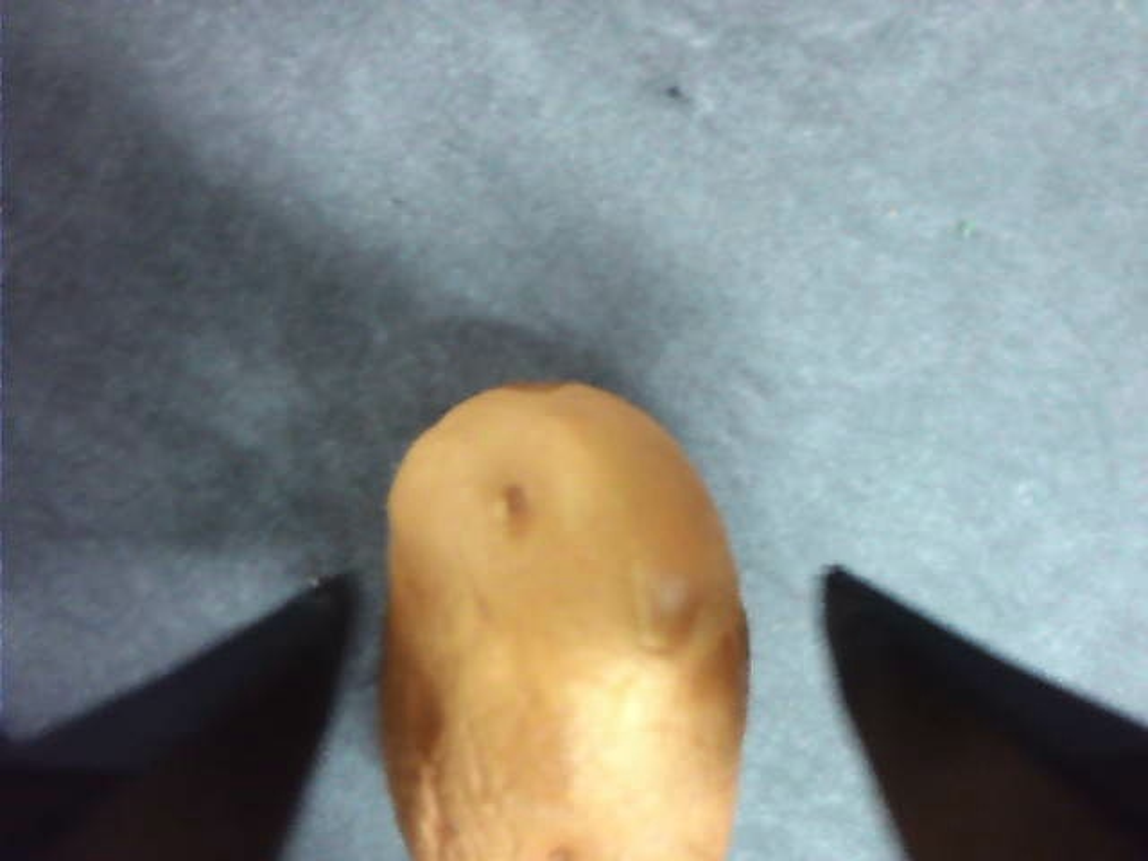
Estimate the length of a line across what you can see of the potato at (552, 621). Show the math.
Physical size ≈ 5.2 cm
Edge pixels: (386, 621), (745, 621)
Size in pixels = 745 − 386 = 359 px
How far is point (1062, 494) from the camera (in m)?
0.175
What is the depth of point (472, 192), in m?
0.148
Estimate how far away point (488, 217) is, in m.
0.149
